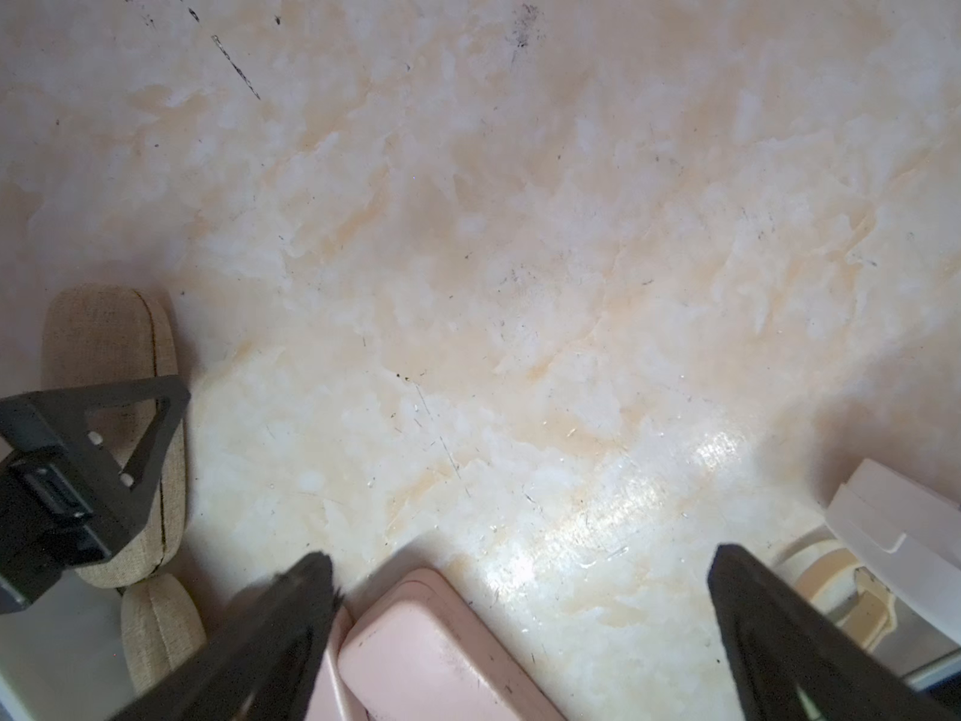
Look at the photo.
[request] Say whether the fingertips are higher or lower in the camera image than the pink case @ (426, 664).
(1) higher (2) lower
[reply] 1
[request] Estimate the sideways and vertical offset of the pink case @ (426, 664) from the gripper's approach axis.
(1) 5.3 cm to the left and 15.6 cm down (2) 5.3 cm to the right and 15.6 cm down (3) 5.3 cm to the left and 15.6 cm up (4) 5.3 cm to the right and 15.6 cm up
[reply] 1
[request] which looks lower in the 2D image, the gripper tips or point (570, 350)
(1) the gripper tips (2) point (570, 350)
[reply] 1
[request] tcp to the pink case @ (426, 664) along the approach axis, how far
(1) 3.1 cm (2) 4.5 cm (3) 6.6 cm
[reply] 3
